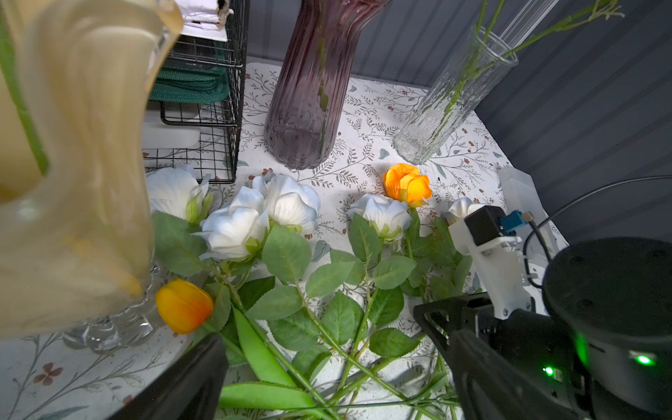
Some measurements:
- Suppose the image is mirrored so that its left and right trade places. Is the yellow vase then on the left or right side?
[A] right [B] left
- A
- Hooking the yellow vase and towing it leftward across the picture would take it which way, away from the centre or toward the centre?
[A] away from the centre [B] toward the centre
- A
